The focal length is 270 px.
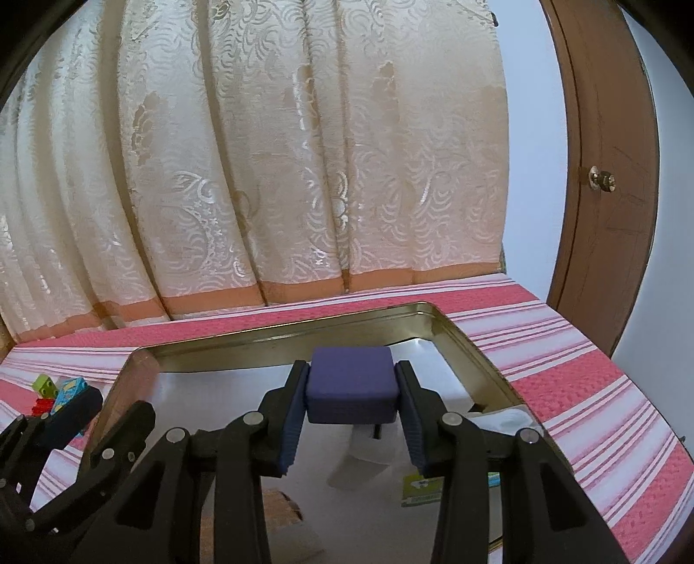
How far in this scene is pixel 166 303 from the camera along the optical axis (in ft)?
1.060

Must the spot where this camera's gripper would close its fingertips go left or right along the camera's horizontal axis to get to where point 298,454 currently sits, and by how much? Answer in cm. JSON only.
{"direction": "left", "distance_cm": 3.7}

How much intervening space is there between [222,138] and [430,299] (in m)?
0.328

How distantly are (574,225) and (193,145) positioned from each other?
0.734 m

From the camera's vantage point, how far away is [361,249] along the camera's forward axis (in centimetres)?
32.6

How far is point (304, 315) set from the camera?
0.326 m

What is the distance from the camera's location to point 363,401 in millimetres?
101

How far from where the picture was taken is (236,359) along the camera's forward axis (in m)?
0.223

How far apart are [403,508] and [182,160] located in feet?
1.213

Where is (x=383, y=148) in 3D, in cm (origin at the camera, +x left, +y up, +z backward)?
(-3.7, 16.4, -25.7)

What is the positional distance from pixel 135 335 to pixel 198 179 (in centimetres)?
24.3

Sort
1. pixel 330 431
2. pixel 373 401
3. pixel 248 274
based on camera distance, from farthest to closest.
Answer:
pixel 248 274 → pixel 330 431 → pixel 373 401

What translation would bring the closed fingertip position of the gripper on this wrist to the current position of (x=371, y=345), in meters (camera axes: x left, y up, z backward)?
(-0.018, -0.006, -0.116)

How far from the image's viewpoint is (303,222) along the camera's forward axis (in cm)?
30.2

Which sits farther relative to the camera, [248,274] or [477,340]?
[248,274]

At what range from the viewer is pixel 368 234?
12.39 inches

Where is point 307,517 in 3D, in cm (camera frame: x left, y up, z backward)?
(2.5, -12.9, -11.7)

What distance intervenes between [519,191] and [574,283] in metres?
0.351

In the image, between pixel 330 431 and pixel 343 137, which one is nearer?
pixel 330 431

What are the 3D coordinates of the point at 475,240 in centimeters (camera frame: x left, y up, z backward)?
(-18.5, 8.6, -35.6)

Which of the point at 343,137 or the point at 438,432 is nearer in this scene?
the point at 438,432

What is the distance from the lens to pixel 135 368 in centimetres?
18.0

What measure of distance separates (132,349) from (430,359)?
371mm

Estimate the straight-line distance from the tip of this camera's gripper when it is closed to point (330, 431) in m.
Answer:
0.076

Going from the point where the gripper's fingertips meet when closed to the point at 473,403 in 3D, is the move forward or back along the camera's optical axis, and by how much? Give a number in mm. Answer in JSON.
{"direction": "forward", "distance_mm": 51}

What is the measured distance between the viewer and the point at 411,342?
24.9 centimetres

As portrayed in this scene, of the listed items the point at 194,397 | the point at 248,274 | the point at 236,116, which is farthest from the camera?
the point at 248,274
